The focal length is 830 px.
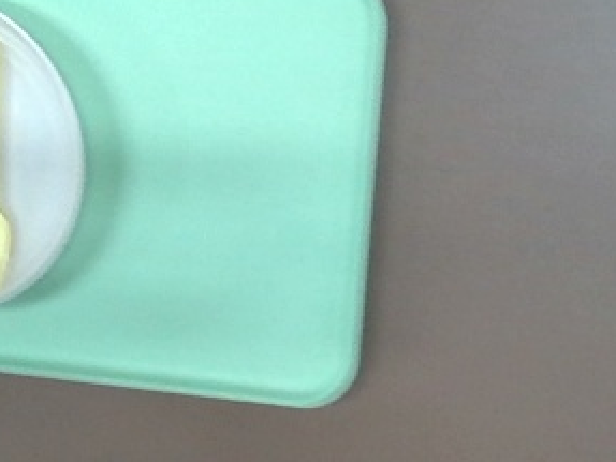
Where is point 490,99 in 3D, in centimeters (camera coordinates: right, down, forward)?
(10.6, -7.6, 48.3)

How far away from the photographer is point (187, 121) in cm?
50.9

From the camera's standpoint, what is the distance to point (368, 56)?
19.17 inches

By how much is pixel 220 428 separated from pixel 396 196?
0.625ft

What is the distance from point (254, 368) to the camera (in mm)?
527

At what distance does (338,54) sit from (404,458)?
25.4 cm

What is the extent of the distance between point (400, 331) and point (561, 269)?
104 mm

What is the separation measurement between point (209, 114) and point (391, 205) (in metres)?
0.123

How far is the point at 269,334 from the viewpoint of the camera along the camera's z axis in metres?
0.522

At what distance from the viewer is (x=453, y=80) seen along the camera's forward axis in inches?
19.06

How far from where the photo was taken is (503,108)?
48.2 centimetres

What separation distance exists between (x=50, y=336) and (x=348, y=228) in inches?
8.26

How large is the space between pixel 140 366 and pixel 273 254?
117 millimetres

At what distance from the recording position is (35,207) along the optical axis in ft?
1.736

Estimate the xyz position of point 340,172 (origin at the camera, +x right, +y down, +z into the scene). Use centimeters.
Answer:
(1.9, -3.4, 50.0)

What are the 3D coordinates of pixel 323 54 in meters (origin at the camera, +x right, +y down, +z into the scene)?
(0.009, -0.103, 0.491)

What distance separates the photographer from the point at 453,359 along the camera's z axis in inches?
20.08

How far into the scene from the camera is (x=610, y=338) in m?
0.493
